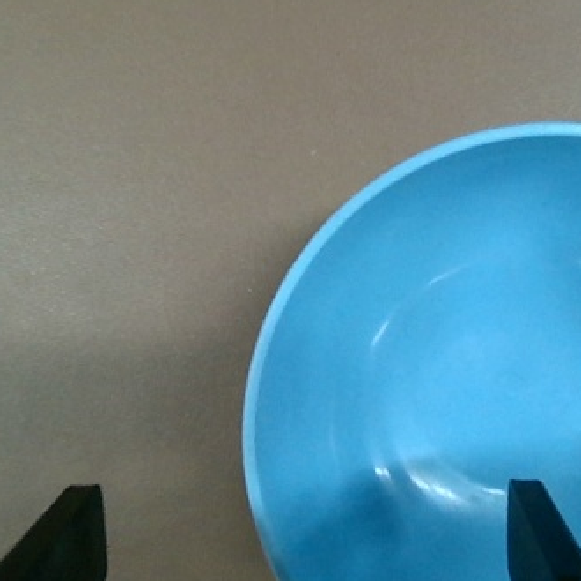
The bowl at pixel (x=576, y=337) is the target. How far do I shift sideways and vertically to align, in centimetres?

7.3 centimetres to the right, then 3.2 centimetres up

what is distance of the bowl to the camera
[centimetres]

Approximately 19.0 centimetres

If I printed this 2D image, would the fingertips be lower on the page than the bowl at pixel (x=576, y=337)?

Yes

